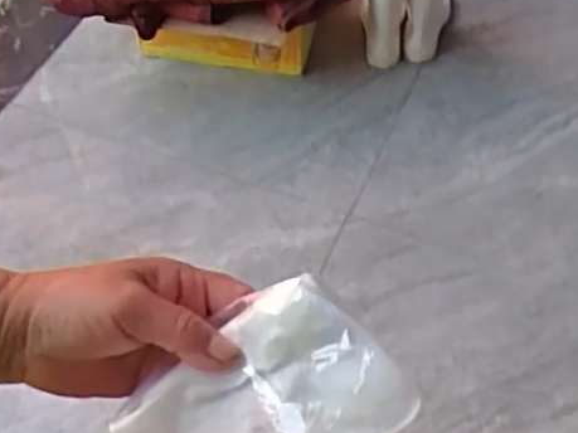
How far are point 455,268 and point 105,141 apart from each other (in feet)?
2.466

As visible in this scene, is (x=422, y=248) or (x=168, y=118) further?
(x=168, y=118)

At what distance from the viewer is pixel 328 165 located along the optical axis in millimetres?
1699

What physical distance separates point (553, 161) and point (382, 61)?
466mm

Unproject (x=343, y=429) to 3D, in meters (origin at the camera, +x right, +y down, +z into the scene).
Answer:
(0.025, 0.100, 0.386)

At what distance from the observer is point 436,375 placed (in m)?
1.453

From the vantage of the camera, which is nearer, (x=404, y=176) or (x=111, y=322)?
(x=111, y=322)

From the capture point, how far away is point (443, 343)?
4.838 ft

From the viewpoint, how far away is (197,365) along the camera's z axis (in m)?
0.392

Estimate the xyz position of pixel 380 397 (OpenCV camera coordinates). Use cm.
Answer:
(4.3, 8.5, 38.6)

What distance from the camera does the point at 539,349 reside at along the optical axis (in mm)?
1453

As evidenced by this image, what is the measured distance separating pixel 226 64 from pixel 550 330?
3.029 feet

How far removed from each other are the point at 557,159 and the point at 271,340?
4.773ft

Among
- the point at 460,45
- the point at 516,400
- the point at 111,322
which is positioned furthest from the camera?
the point at 460,45

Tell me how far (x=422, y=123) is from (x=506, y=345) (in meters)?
0.509

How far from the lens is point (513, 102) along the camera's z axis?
6.041 ft

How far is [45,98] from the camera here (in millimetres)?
1775

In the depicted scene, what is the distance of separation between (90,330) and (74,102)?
4.824 ft

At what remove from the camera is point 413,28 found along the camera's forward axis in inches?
74.80

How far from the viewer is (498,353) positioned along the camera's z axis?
1454 mm

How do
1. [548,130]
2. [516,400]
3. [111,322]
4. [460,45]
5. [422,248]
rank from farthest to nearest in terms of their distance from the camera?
[460,45]
[548,130]
[422,248]
[516,400]
[111,322]

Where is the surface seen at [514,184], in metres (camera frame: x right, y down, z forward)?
(0.459, -0.065, 1.652)
